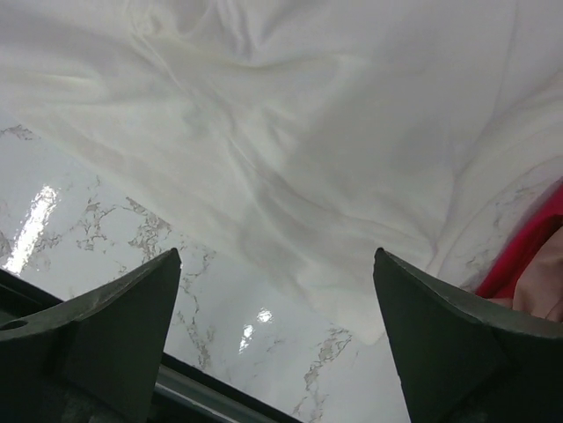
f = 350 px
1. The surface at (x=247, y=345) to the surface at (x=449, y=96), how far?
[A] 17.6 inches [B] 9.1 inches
[B]
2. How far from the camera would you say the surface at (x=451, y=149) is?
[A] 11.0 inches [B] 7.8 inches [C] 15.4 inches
[B]
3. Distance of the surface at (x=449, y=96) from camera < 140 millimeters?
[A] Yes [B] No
[B]
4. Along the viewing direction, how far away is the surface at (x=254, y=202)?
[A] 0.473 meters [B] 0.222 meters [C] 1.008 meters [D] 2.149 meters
[B]
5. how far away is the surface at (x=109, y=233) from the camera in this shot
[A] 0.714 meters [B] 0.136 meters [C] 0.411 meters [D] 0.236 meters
[D]
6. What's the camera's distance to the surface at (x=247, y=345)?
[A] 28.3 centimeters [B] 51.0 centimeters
[A]
